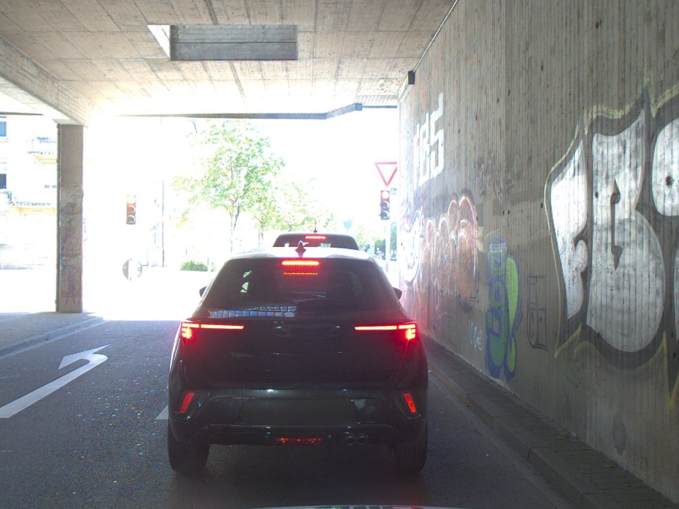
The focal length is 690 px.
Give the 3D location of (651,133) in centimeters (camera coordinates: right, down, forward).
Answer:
(202, -75, 447)

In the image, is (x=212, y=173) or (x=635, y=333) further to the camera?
(x=212, y=173)

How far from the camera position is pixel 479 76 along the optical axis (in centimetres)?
873

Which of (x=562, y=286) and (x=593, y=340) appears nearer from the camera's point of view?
(x=593, y=340)

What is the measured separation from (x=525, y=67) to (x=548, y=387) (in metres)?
3.04

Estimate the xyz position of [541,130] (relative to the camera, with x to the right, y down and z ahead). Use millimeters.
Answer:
(1899, -1113, 6483)

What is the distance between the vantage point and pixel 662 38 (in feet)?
14.2

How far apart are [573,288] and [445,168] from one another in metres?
5.38

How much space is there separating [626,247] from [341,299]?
202 centimetres

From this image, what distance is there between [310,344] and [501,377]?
13.4ft

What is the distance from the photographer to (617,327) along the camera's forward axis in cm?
494

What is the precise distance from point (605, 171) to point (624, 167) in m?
0.29

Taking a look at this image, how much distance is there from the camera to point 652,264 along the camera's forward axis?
14.5ft

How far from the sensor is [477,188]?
29.1 feet

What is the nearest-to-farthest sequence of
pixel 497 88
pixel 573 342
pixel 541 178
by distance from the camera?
pixel 573 342 → pixel 541 178 → pixel 497 88

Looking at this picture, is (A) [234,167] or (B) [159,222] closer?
(A) [234,167]

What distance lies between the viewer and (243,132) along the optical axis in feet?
178

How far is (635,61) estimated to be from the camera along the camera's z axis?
183 inches

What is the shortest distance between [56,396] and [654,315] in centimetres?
572

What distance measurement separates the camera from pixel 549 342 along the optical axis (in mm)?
6234

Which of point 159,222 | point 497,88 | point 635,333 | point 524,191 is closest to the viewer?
point 635,333

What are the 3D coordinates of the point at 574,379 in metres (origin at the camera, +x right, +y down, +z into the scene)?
(1.93, 0.98, 5.68)

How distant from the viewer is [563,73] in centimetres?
593
